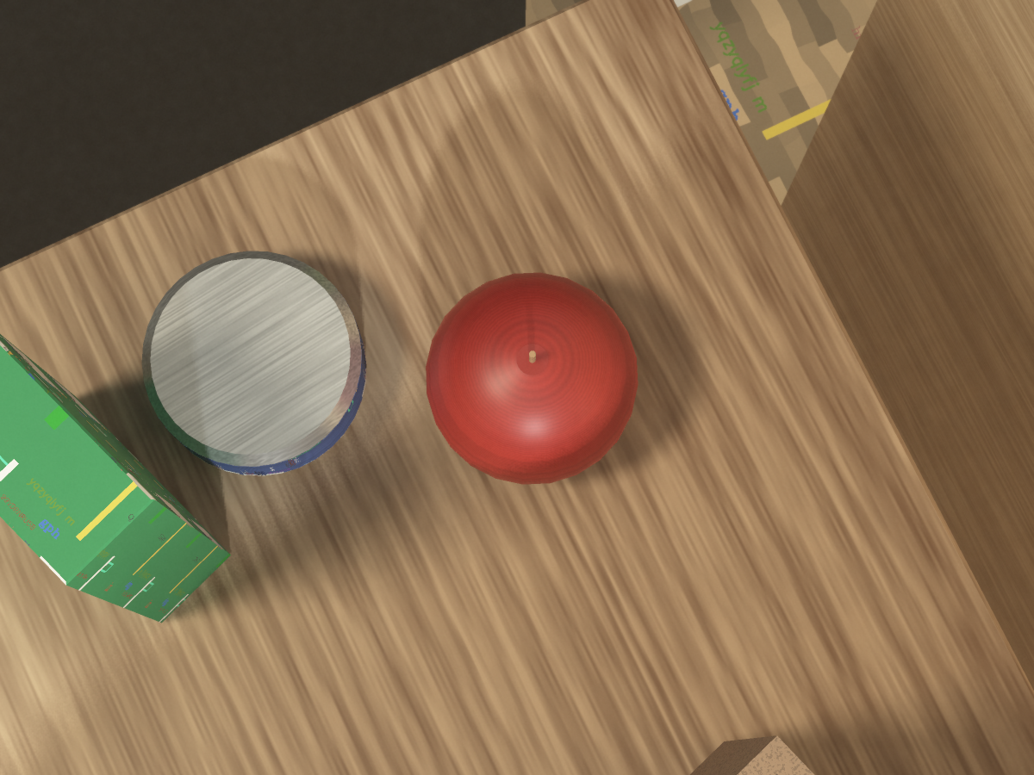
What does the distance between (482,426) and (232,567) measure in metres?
0.127

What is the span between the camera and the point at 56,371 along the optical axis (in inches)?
32.97

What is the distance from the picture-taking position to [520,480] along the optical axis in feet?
2.584

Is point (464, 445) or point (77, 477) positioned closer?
point (77, 477)

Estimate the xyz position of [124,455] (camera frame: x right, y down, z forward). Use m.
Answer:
(-0.141, 0.024, 0.750)

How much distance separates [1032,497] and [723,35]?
52.8cm

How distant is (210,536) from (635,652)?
0.171 m

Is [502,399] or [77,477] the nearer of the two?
[77,477]

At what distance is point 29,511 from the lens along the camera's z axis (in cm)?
65.0

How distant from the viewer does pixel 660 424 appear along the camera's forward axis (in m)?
0.833

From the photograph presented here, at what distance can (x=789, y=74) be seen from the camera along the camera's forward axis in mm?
1629

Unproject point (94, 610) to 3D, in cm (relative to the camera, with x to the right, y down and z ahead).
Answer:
(-16.6, 8.8, 82.1)

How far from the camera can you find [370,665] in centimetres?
81.7

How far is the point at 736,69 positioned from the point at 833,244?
0.810ft

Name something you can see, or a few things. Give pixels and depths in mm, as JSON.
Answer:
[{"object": "box", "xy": [92, 499], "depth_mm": 650}]

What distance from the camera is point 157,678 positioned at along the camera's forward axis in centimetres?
81.6

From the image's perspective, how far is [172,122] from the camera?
3.928 feet

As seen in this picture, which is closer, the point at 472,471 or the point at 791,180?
the point at 472,471
